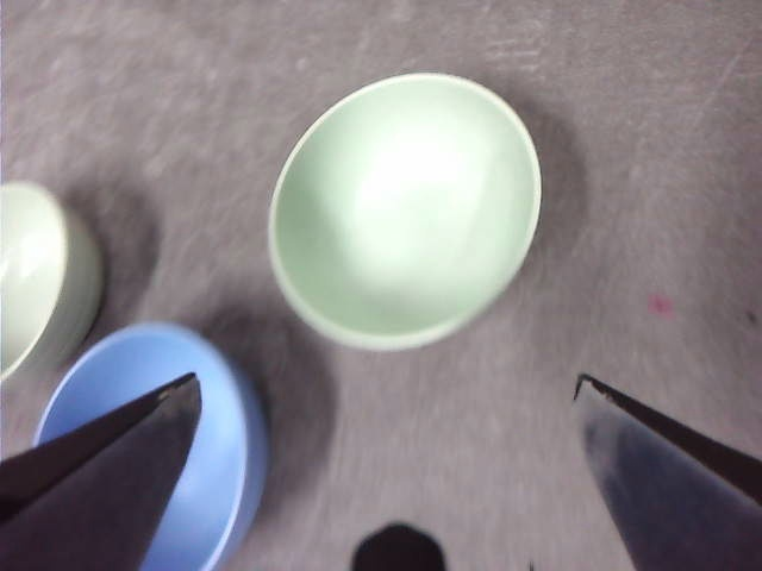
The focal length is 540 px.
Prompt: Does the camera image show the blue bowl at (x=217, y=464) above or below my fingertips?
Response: below

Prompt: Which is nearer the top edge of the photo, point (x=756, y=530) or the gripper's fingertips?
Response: the gripper's fingertips

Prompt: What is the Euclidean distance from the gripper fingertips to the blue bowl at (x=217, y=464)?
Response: 0.220 m

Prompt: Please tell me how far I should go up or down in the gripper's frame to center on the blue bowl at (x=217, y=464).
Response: 0.139 m down

